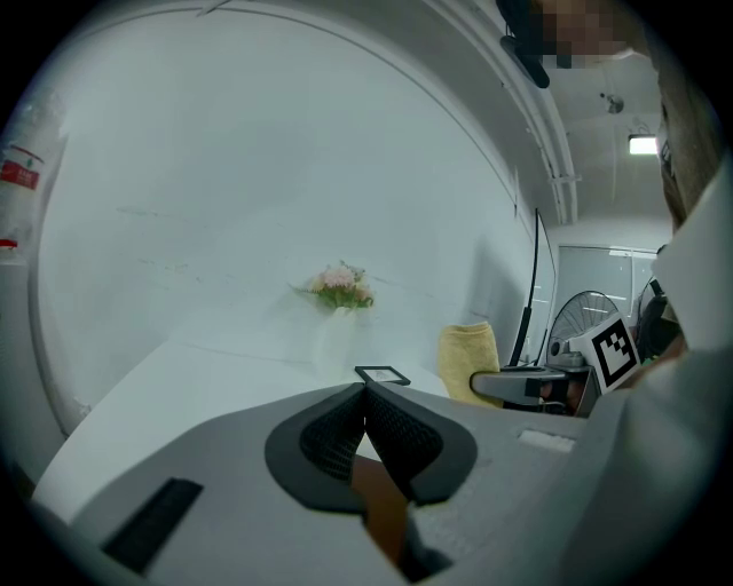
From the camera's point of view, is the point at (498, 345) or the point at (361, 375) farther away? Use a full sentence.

Between the point at (361, 375) and the point at (498, 345), the object deeper in the scene is the point at (498, 345).

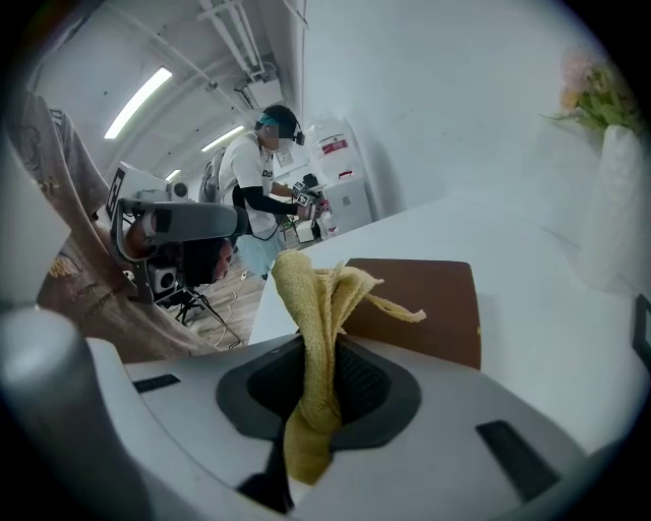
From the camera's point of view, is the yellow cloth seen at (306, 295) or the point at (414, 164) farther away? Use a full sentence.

Between the point at (414, 164) and the yellow cloth seen at (306, 295), the object deeper in the scene is the point at (414, 164).

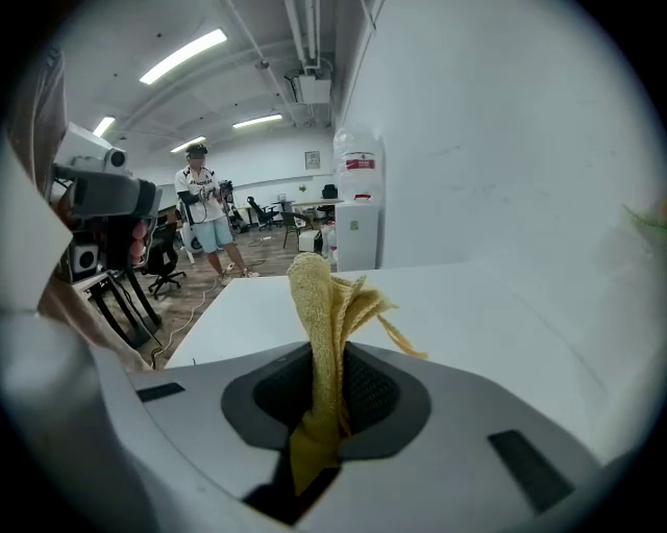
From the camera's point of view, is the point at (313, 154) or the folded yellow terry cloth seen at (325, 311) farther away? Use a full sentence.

Between the folded yellow terry cloth seen at (325, 311) and the point at (313, 154), the object deeper in the scene is the point at (313, 154).

